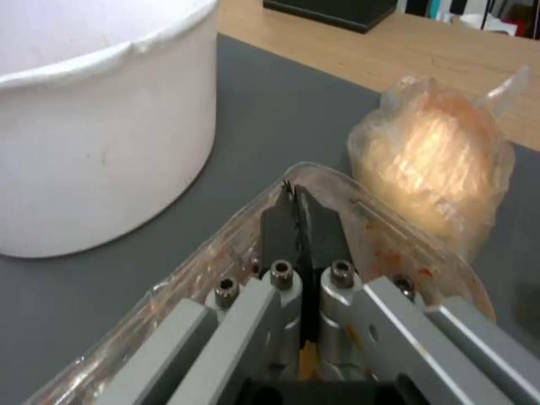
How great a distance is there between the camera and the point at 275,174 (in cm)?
21.5

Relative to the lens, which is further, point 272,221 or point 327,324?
point 272,221

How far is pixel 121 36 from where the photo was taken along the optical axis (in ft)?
0.886

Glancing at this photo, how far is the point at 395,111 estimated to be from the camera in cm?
16.7

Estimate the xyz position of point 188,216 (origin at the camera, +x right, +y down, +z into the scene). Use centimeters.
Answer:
(-5.8, 0.9, 19.3)

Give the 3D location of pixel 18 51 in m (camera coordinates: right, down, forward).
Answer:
(-0.219, -0.096, 0.234)

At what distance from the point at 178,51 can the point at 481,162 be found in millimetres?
165

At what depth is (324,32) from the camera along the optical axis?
40.5 cm

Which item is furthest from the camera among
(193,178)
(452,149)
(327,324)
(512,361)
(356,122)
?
(356,122)

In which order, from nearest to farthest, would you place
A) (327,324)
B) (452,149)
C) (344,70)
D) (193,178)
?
(327,324)
(452,149)
(193,178)
(344,70)

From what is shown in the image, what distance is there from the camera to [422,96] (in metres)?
0.157

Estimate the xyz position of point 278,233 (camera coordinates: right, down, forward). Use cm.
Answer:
(0.3, 1.0, 11.2)

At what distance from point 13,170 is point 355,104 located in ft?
0.847

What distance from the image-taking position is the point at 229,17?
46.3 centimetres

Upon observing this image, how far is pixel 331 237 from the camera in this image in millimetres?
107

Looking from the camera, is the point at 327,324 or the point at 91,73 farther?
the point at 91,73

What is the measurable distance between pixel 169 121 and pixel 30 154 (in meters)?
0.064

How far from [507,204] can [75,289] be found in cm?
28.6

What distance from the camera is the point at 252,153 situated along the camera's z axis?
231 mm

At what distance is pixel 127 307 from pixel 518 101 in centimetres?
36.7

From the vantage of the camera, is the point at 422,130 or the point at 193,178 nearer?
the point at 422,130

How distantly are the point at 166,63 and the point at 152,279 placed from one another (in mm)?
95

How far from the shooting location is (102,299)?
0.160m
